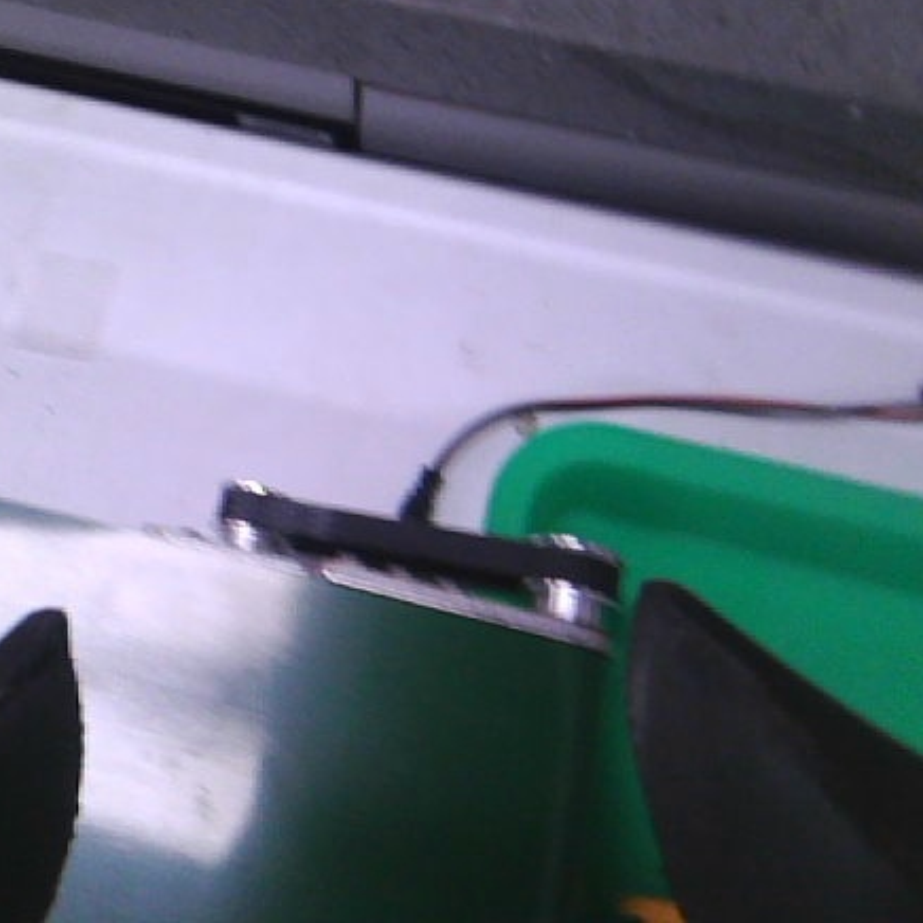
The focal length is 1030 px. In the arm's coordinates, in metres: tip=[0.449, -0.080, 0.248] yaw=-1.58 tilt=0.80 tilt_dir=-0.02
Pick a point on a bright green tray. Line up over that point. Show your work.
Bright green tray: at (888, 593)
Spot straight below the gripper: (354, 786)
Error right in the image ≈ 0.165 m
Error up in the image ≈ 0.057 m
Image right, in the arm's axes = (cos(yaw), sin(yaw)) = (cos(-1.58), sin(-1.58)) = (-0.009, -1.000)
Image up, in the arm's axes = (-sin(yaw), cos(yaw)) = (1.000, -0.009)
Move = error right × image right + error up × image up = 0.165 × (-0.009, -1.000) + 0.057 × (1.000, -0.009) = (0.056, -0.166) m
Target = tip + move = (0.449, -0.080) + (0.056, -0.166) = (0.505, -0.246) m
Distance to move = √(0.056² + (-0.166)²) = 0.175 m
Lined up already (within 0.02 m)? 0.175 ≥ 0.02, so no
